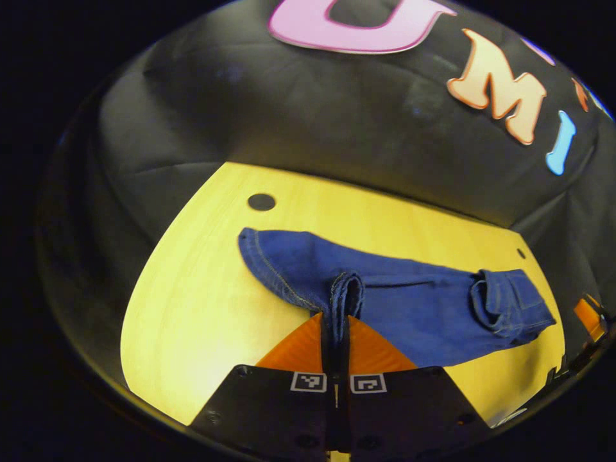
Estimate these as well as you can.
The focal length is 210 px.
[request] The spot at <370, 90> and the spot at <222, 290>: distance, in centimetres? Reply in plain English.
[reply] Roughly 42.5cm in a straight line.
[request] The spot at <322, 240> and the spot at <278, 327>: distance, in centimetres? Reply in plain English.
[reply] Roughly 15.1cm in a straight line.
[request] The spot at <259, 135> and the spot at <351, 151>: distance, in centimetres? Reply in plain English.
[reply] Roughly 19.3cm in a straight line.
[request] So how far away from us is the spot at <259, 135> in this picture, in centimetres? Reply in plain English.
[reply] Its depth is about 36.6cm.
[request] How far away does the spot at <488, 346> sit from the point where this was shot, in centimetres? Reply in plain English.
[reply] The depth is 17.5cm.
[request] Find the distance between the spot at <322, 240> and the camera. Answer in centimetres. Reply in plain English.
[reply] Somewhere near 29.8cm.
[request] From the camera, how far is the spot at <222, 290>, in centimetres? Reply in plain English.
[reply] Its depth is about 23.6cm.
